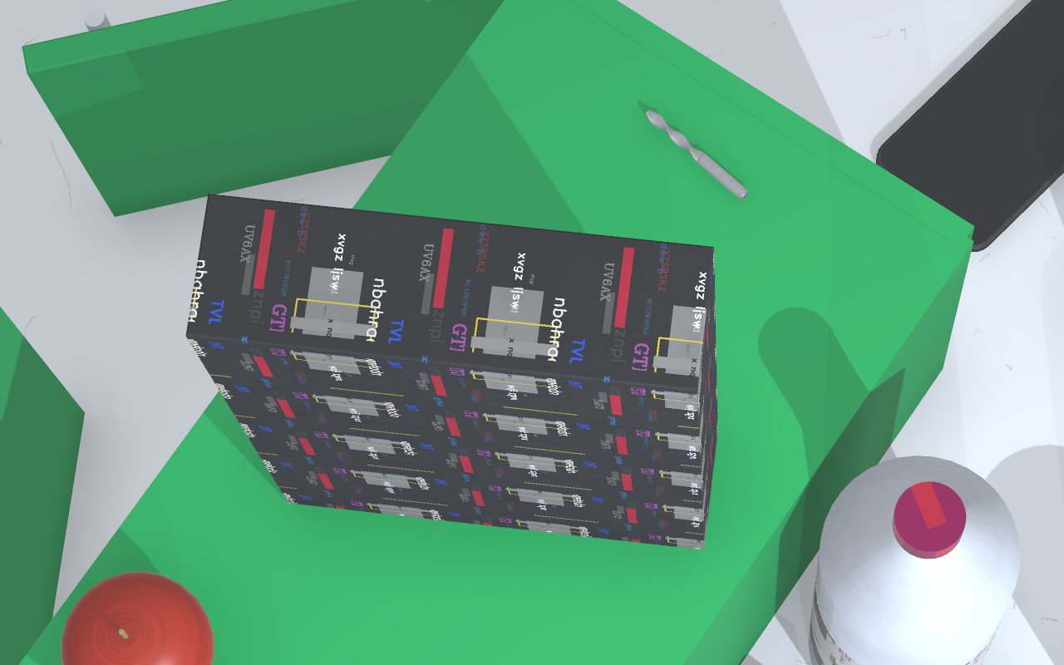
Prompt: Please give distance of the box at [465, 366] from the bottle at [913, 567]. Tell me briefly.
Response: Best guess: 30 centimeters.

Prompt: Need depth of the bottle at [913, 567] from the camera. Tell me briefly.
Response: Maybe 142 centimeters.

Prompt: How far away from the viewer does the box at [465, 366] sit? Tell me briefly.
Response: About 121 centimeters from the camera.

Prompt: How far is pixel [387, 76] from where the picture was taken? Answer in a sentence.
Response: That's 166 centimeters.

Prompt: Is pixel [590, 426] farther from the camera than pixel [242, 517]? Answer yes or no.
Response: No.

Prompt: Could you tell me how far apart pixel [242, 517] and pixel [590, 426] really are? Tell me briefly.
Response: Best guess: 27 centimeters.

Prompt: Checking: how far is pixel [728, 357] from my camera right now? Tell me briefly.
Response: About 150 centimeters from the camera.

